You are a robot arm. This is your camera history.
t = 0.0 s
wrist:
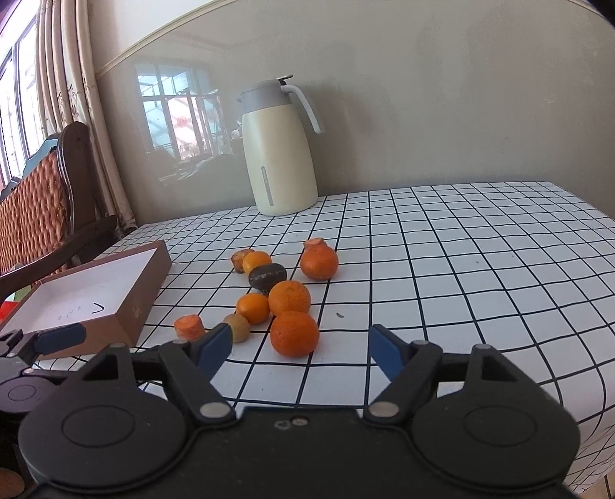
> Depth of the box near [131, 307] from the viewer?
Estimated at 282 millimetres.
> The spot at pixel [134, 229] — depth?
Roughly 811 millimetres.
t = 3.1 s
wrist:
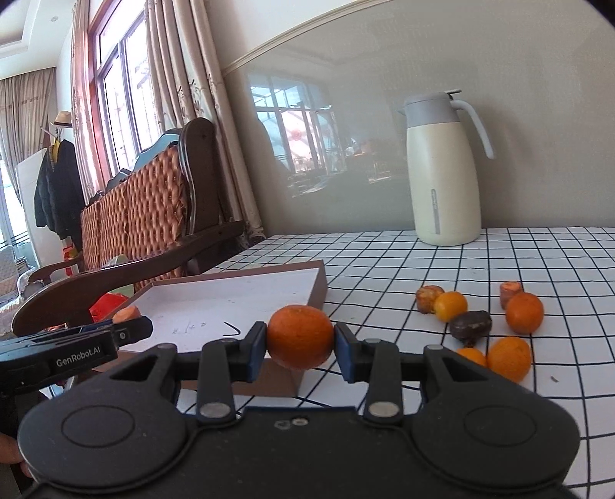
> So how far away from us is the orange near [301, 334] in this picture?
About 120 millimetres.
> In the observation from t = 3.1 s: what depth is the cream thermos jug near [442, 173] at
Roughly 419 millimetres from the viewpoint.
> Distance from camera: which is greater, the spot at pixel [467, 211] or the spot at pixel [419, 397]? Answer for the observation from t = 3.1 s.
the spot at pixel [467, 211]
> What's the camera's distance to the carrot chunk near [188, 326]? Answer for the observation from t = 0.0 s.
Its depth is about 249 millimetres.
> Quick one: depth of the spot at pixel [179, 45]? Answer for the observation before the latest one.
543 millimetres, roughly.
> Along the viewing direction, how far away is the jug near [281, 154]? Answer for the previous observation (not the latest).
It's 510 millimetres away.
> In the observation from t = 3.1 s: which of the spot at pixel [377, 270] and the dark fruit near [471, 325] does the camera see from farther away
It's the spot at pixel [377, 270].
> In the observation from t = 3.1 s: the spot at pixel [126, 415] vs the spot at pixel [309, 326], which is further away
The farther one is the spot at pixel [309, 326].
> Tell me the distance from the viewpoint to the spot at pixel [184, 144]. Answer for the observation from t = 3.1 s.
708 millimetres, roughly.
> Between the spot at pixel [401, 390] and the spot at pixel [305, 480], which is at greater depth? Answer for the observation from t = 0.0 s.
The spot at pixel [401, 390] is the more distant one.
